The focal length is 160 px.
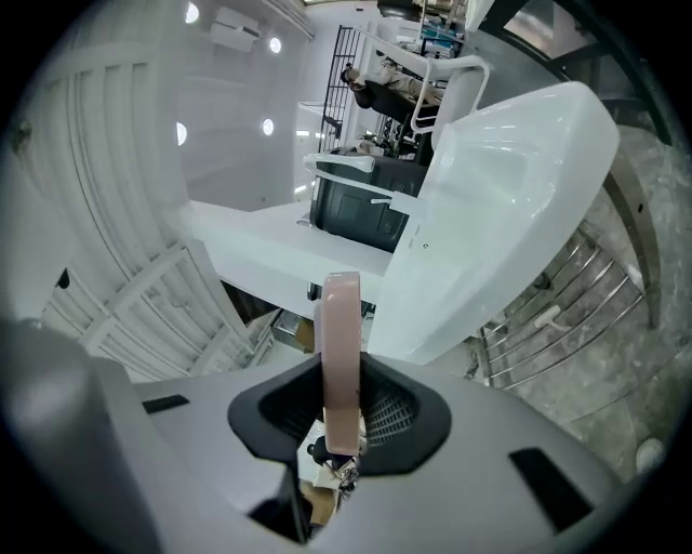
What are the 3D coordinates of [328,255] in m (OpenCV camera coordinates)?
(-0.092, -0.100, 0.844)

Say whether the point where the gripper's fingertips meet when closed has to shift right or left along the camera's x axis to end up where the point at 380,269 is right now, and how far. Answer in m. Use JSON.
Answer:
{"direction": "right", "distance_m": 0.184}

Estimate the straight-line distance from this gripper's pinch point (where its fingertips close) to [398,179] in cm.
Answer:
97.2

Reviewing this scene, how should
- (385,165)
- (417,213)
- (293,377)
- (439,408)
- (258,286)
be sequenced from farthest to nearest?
(258,286) → (385,165) → (417,213) → (293,377) → (439,408)

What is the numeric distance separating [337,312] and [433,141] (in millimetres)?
1204

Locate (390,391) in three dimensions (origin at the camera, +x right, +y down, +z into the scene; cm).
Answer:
(2.2, 5.7, 6.8)

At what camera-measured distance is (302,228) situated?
1005 millimetres

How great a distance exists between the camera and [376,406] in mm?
77

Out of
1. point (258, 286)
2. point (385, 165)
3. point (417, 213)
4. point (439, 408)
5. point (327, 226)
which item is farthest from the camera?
point (258, 286)

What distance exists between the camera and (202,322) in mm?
2044

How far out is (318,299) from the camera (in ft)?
5.34

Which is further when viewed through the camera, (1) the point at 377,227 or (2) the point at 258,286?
(2) the point at 258,286

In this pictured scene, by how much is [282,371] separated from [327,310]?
0.04 meters

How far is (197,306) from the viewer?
1.89 m

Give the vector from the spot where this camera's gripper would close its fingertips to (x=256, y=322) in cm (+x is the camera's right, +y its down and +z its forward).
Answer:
(-195.2, 100.6, 315.1)

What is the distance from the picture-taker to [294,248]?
0.85 metres

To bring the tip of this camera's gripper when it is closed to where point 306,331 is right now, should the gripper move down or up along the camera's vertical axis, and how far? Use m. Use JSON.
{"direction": "down", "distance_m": 0.560}

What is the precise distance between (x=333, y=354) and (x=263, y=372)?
0.131ft

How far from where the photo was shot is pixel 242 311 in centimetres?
272.1

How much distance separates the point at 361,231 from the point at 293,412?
3.300ft

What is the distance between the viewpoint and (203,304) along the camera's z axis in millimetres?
2003

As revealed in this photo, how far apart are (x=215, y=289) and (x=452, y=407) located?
261.9 cm

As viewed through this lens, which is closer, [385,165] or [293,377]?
[293,377]

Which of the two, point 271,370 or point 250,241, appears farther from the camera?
point 250,241

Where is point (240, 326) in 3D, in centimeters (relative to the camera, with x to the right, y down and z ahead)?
(-196.2, 95.8, 266.5)

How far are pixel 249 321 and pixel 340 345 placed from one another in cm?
362.2

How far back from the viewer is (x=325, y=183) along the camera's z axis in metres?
0.90
